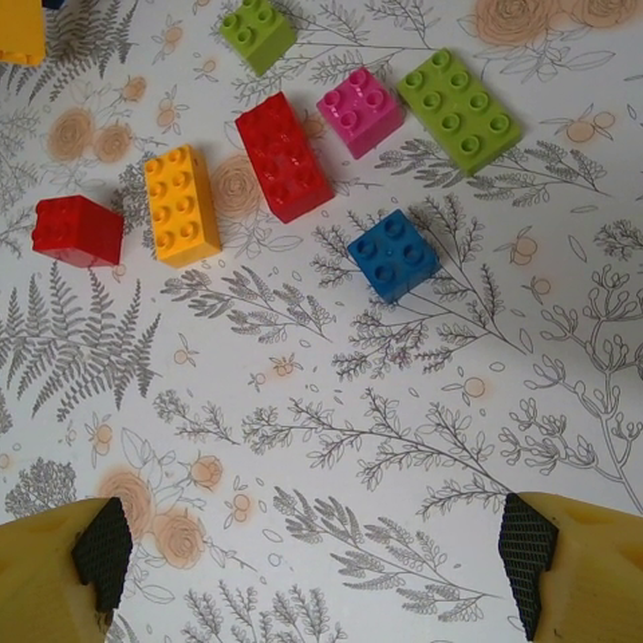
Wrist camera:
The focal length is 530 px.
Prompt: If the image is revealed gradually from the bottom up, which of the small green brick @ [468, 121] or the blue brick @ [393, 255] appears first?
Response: the blue brick

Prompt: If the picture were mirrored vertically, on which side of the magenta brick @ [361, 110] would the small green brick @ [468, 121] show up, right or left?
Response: right

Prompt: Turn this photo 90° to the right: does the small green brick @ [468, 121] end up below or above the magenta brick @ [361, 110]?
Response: below

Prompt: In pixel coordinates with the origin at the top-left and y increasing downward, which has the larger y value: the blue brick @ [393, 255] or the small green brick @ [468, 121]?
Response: the blue brick

